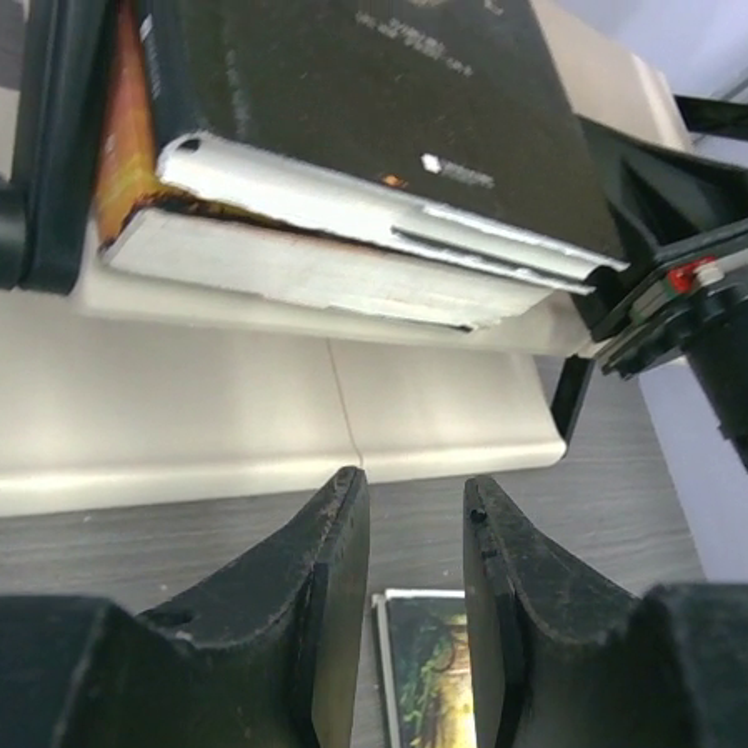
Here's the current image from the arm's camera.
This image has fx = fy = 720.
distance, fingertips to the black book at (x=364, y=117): 8.8 centimetres.
